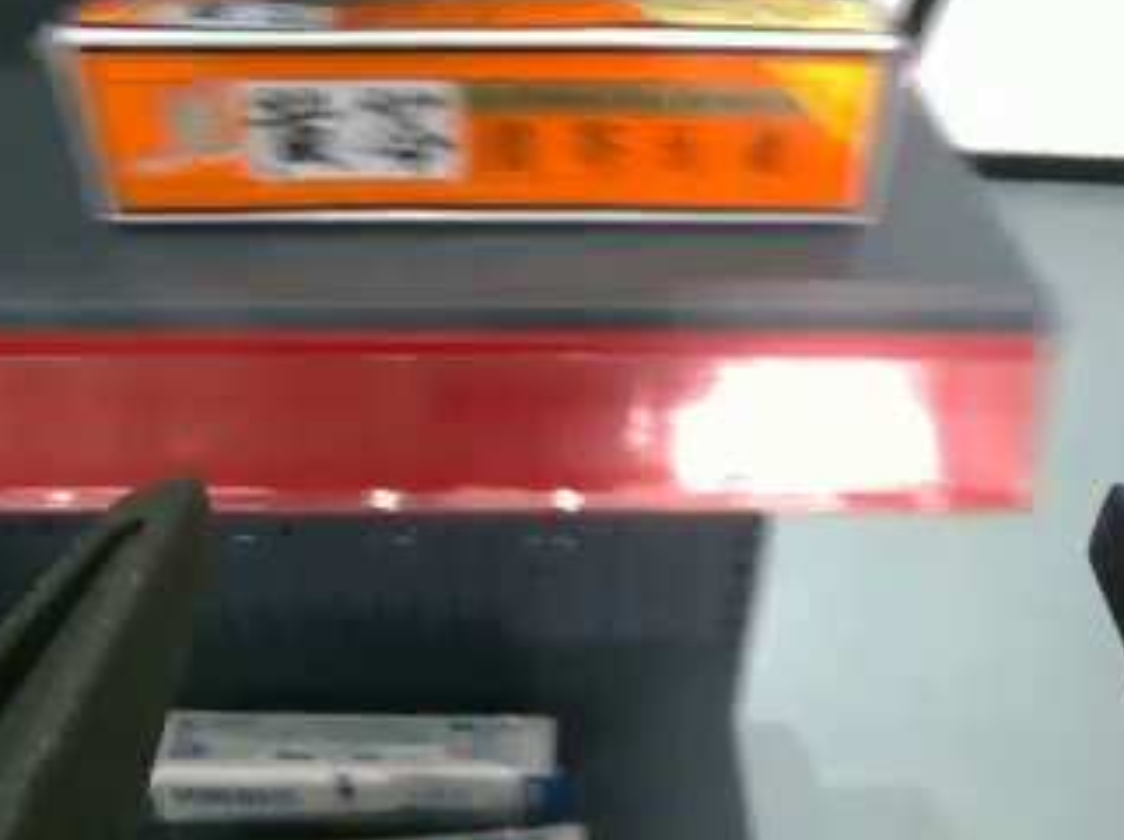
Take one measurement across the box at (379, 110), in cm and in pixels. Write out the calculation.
Real size ~ 18.6 cm
Edge pixels: (68, 110), (887, 110)
Size in pixels = 887 - 68 = 819 px
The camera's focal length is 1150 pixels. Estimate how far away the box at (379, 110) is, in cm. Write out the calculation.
Distance from the camera = focal length * real size / size in pixels = 1150 * 18.6 / 819 = 26.1 cm
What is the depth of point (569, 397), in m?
0.266
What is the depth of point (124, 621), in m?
0.099
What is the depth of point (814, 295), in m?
0.261
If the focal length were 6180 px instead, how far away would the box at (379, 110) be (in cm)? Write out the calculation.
Distance from the camera = focal length * real size / size in pixels = 6180 * 18.6 / 819 = 140.4 cm
